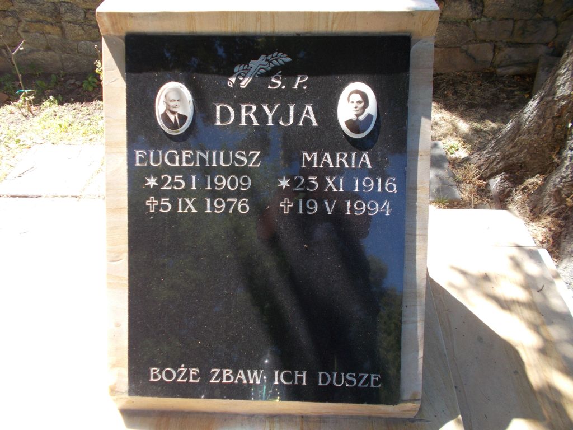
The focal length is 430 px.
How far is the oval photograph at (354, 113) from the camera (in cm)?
91.2
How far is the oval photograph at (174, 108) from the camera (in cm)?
92.5
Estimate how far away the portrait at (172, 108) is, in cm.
92.5
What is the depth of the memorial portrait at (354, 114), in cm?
91.2
